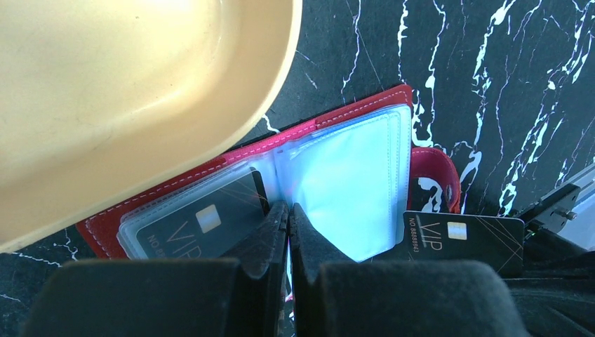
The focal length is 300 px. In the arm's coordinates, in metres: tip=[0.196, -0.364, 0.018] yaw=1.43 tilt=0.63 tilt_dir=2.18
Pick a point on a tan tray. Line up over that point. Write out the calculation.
Tan tray: pixel (143, 78)
Going straight down, the gripper lands at: (287, 207)
Error right in the picture ≈ -0.053 m
Error up in the picture ≈ 0.065 m
Picture right, in the arm's axes = (cos(yaw), sin(yaw)) = (cos(1.43), sin(1.43)) = (0.140, 0.990)
Picture up, in the arm's axes = (-sin(yaw), cos(yaw)) = (-0.990, 0.140)
Move = error right × picture right + error up × picture up = -0.053 × (0.140, 0.990) + 0.065 × (-0.990, 0.140) = (-0.072, -0.043) m
Target = tip + move = (0.196, -0.364) + (-0.072, -0.043) = (0.124, -0.407) m
Length of the move = √((-0.072)² + (-0.043)²) = 0.084 m
Already lined up (within 0.02 m)? 0.084 ≥ 0.02, so no
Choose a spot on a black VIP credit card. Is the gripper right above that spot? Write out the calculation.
Black VIP credit card: pixel (445, 236)
Going straight down, the gripper lands at: (287, 207)
Error right in the picture ≈ 0.076 m
Error up in the picture ≈ -0.022 m
Picture right, in the arm's axes = (cos(yaw), sin(yaw)) = (cos(1.43), sin(1.43)) = (0.140, 0.990)
Picture up, in the arm's axes = (-sin(yaw), cos(yaw)) = (-0.990, 0.140)
Move = error right × picture right + error up × picture up = 0.076 × (0.140, 0.990) + (-0.022) × (-0.990, 0.140) = (0.032, 0.072) m
Target = tip + move = (0.196, -0.364) + (0.032, 0.072) = (0.228, -0.292) m
Length of the move = √(0.032² + 0.072²) = 0.079 m
Lined up (within 0.02 m)? 0.079 ≥ 0.02, so no
